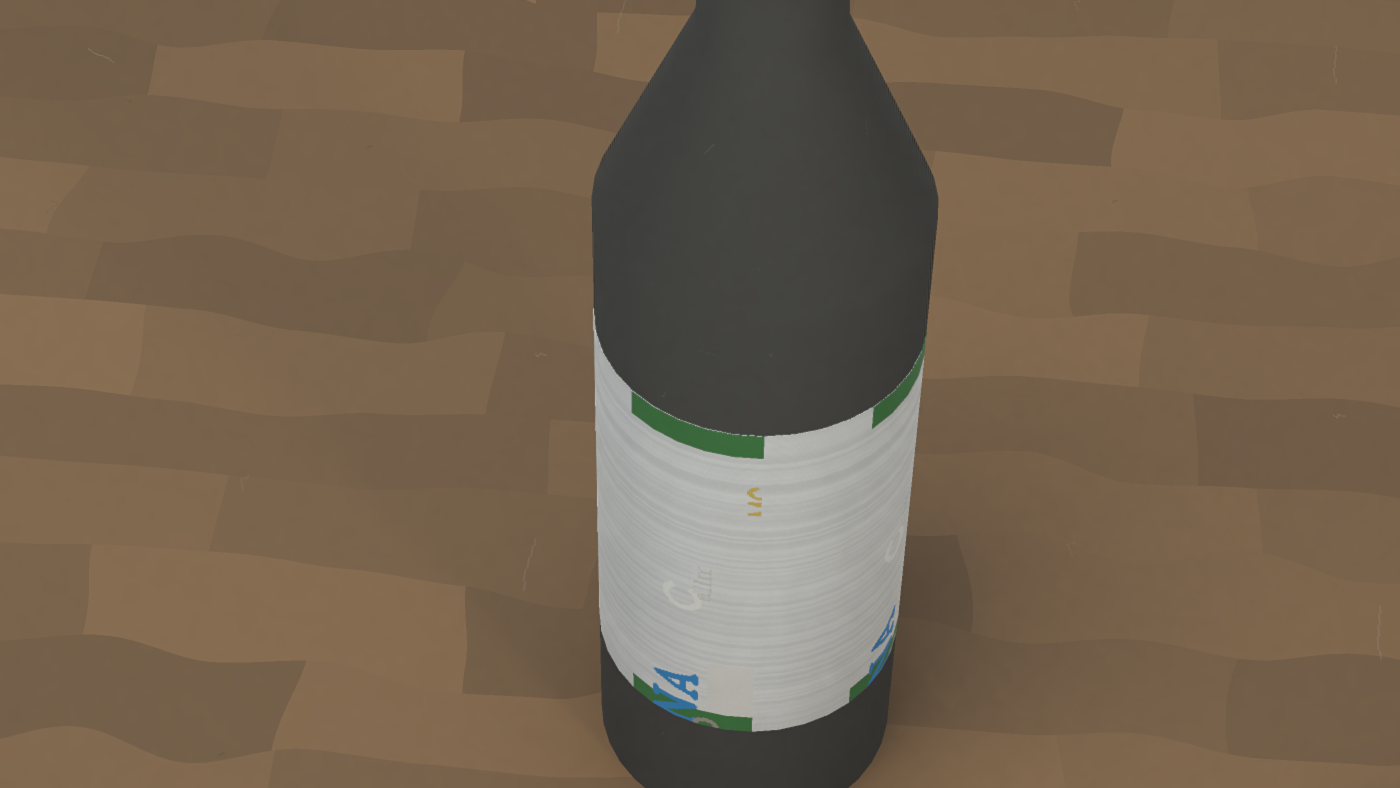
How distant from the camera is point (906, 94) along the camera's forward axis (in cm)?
95.0

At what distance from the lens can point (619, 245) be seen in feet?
2.08

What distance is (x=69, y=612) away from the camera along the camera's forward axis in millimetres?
805

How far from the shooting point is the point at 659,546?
2.267ft

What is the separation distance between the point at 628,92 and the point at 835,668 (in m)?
0.28

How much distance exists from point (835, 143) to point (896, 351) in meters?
0.06

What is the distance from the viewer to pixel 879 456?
0.67m

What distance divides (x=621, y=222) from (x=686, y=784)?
7.20 inches

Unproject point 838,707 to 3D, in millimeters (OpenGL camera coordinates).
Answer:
(34, -78, -737)

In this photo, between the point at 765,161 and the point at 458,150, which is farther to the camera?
the point at 458,150

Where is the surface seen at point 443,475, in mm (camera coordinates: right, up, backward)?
(-73, -23, -839)

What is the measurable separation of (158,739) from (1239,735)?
0.932 ft

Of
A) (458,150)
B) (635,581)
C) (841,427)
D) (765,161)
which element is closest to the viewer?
(765,161)

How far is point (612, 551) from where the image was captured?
0.71 meters

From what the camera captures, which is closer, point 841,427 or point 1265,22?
point 841,427

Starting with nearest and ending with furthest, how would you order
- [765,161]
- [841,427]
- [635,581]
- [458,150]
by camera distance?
[765,161] → [841,427] → [635,581] → [458,150]

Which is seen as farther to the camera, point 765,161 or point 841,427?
point 841,427

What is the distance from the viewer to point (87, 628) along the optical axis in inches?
31.55

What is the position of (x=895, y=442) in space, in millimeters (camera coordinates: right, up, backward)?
(45, -11, -677)

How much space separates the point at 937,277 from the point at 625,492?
0.23m

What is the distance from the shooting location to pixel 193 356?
869 mm

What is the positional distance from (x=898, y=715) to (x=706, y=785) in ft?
0.20

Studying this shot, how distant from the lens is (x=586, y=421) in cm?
85.4
